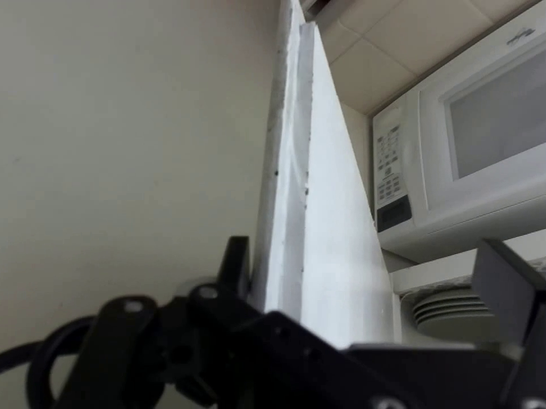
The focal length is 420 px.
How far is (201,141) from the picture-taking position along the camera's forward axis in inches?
25.18

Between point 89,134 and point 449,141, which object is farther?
point 449,141

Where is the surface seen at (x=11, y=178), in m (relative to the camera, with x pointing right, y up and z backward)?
(-0.292, 0.030, -0.475)

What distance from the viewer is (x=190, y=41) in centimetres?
68.8

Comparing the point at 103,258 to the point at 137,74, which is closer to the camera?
the point at 103,258

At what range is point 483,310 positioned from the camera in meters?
0.612

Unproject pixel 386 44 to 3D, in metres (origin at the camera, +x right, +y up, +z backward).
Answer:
(0.200, 0.282, -0.731)

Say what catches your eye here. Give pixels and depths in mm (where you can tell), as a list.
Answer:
- white microwave [509, 129]: 602 mm
- white panel [334, 226]

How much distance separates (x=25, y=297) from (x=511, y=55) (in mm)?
730

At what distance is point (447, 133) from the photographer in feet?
2.273

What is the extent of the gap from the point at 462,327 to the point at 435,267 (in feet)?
0.368

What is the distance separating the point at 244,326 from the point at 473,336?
2.392ft

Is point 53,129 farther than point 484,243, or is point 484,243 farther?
point 53,129

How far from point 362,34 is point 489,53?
0.685 ft

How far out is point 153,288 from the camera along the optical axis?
1.726ft

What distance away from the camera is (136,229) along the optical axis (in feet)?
1.762

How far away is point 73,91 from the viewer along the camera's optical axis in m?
0.547

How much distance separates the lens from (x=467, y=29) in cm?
68.6
